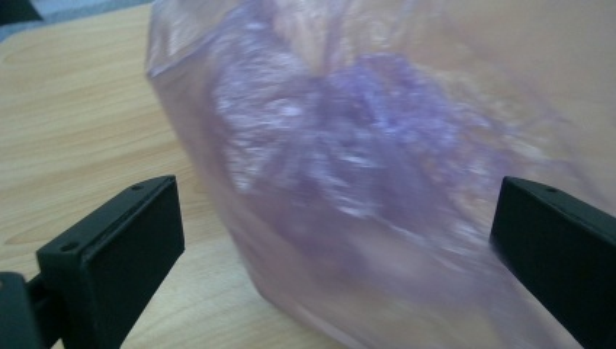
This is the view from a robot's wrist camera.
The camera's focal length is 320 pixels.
### how far is the spot at (583, 32) from the spot at (503, 304) in real life
24.4 cm.

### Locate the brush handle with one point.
I can't see the brush handle here.

### Can you tell how far the spot at (400, 234) is from the camera?
18.8 cm.

### Can the camera see the bag right now? Answer yes or no.
Yes.

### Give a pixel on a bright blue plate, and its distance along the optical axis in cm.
The camera can't see the bright blue plate from here.

